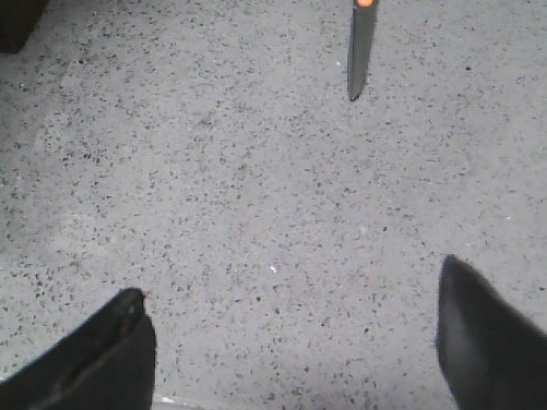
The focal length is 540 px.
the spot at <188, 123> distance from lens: 295 mm
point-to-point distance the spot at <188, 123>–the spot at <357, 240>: 112 mm
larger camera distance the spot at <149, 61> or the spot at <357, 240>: the spot at <149, 61>
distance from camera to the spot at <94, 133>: 287 mm
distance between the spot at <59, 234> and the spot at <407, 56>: 226 mm
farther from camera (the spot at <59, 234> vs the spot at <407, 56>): the spot at <407, 56>
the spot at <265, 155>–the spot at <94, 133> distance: 91 mm
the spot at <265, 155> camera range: 289 mm
